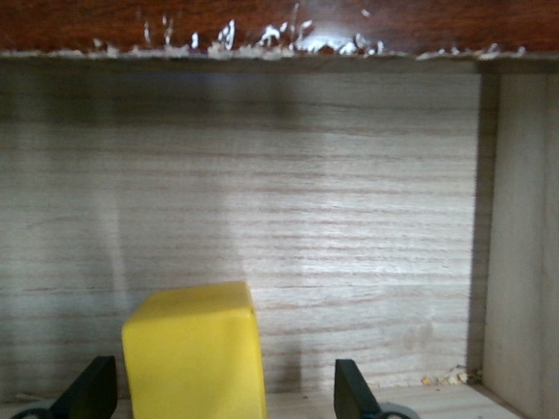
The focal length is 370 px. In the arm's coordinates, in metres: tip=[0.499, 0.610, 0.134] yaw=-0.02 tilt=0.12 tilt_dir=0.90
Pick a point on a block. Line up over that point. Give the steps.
Block: at (191, 337)
Spot straight below the gripper: (229, 368)
Gap right in the image ≈ -0.013 m
Gap up in the image ≈ 0.023 m
Image right, in the arm's axes = (cos(yaw), sin(yaw)) = (cos(-0.02), sin(-0.02)) = (1.000, -0.020)
Image up, in the arm's axes = (-sin(yaw), cos(yaw)) = (0.020, 1.000)
Move = gap right × image right + gap up × image up = -0.013 × (1.000, -0.020) + 0.023 × (0.020, 1.000) = (-0.013, 0.023) m
Goal = tip + move = (0.499, 0.610) + (-0.013, 0.023) = (0.486, 0.633) m
Length of the move = √((-0.013)² + 0.023²) = 0.026 m
Lined up before moving (within 0.02 m)? 0.026 ≥ 0.02, so no
